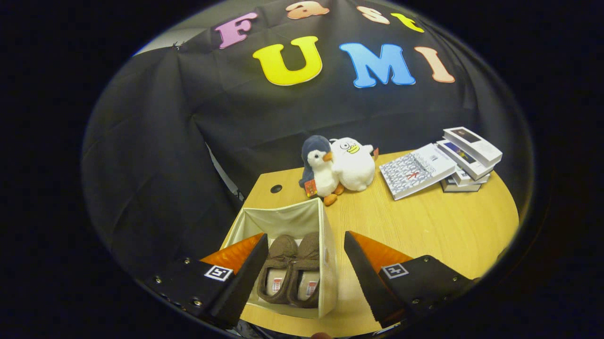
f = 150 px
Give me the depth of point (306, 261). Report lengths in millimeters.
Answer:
298 millimeters
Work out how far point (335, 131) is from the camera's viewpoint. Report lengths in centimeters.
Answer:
71.9 centimeters
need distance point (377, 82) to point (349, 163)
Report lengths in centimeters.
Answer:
51.0 centimeters
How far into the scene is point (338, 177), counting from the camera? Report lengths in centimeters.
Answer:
48.4 centimeters
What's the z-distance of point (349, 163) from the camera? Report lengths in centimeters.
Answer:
44.7 centimeters
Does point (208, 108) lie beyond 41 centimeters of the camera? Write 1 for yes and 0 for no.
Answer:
1
